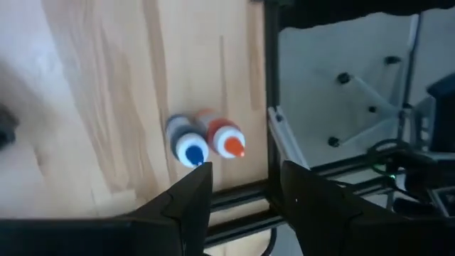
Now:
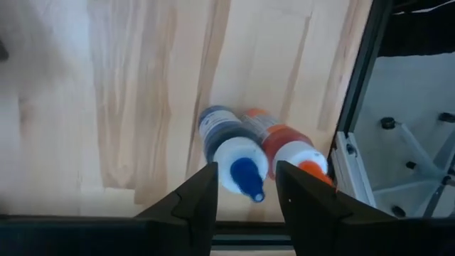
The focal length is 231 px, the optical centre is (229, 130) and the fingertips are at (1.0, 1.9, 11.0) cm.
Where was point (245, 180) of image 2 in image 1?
[195, 158]
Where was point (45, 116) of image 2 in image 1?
[55, 156]
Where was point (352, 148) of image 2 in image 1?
[280, 118]
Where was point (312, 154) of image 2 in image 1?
[232, 132]
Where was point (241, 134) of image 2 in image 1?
[188, 131]
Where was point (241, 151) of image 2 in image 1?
[190, 142]
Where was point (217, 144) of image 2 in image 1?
[176, 142]
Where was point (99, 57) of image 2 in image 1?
[81, 104]
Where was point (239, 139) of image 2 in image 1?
[188, 135]
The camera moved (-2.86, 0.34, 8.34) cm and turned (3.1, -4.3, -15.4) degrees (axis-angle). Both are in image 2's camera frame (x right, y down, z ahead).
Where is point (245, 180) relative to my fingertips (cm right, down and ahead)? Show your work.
Match in image 1: (195, 158)
Lens distortion: small
Without the rotation = (195, 158) rotated by (-3.1, 4.3, 15.4) degrees = (204, 163)
Shift in x = 204 - 245 = -41 px
Pixels from centre = 204 - 229 = -25 px
Depth = (focal length * move right - pixels from centre * move ahead) / shift = (231 * (-2.86) - (-25) * 8.34) / (-41) = (-660.66 - (-208.5)) / (-41) = -452.16 / (-41) = 11.0 cm
Right of the camera = (x - centre x) * depth / focal length = (245 - 229) * 11.0 / 231 = 0.8 cm
Down from the camera = (y - centre y) * depth / focal length = (180 - 130) * 11.0 / 231 = 2.4 cm
Offset = (right, down, depth) - fingertips = (0.8, 2.4, 11.0) - (1.0, 1.9, 11.0) = (-0.2, 0.5, 0.0) cm
Between the fingers? yes
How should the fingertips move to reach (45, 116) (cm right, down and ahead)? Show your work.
Match in image 1: (55, 156)
Lens distortion: small
Without the rotation = (55, 156) rotated by (-3.1, 4.3, 15.4) degrees = (78, 124)
Shift in x = 78 - 45 = 33 px
Pixels from centre = 78 - 229 = -151 px
Depth = (focal length * move right - pixels from centre * move ahead) / shift = (231 * (-2.86) - (-151) * 8.34) / 33 = (-660.66 - (-1259.34)) / 33 = 598.68 / 33 = 18.1 cm
Right of the camera ~ -14.6 cm
Down from the camera ~ -1.1 cm
Offset = (right, down, depth) - fingertips = (-14.6, -1.1, 18.1) - (1.0, 1.9, 11.0) = (-15.6, -3.0, 7.1) cm
Between the fingers? no
